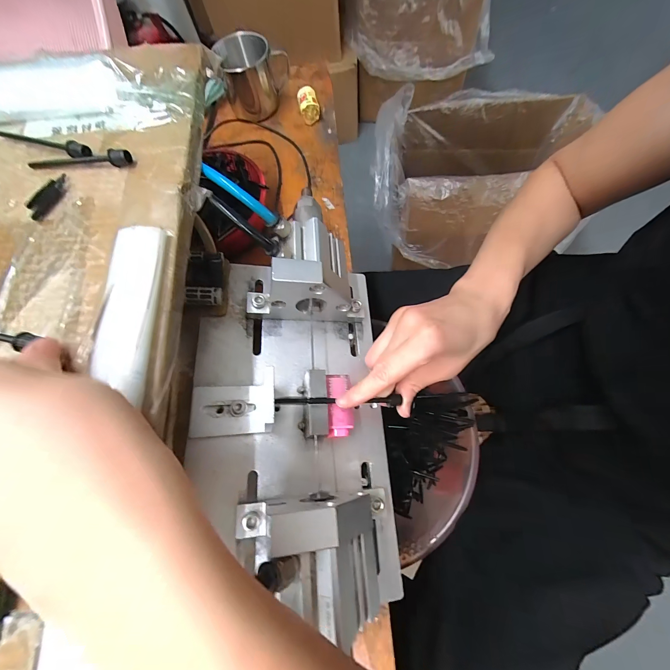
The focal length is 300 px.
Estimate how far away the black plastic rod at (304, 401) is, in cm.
22.9
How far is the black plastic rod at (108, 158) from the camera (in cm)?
20.6
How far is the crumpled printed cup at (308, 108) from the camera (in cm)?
40.4
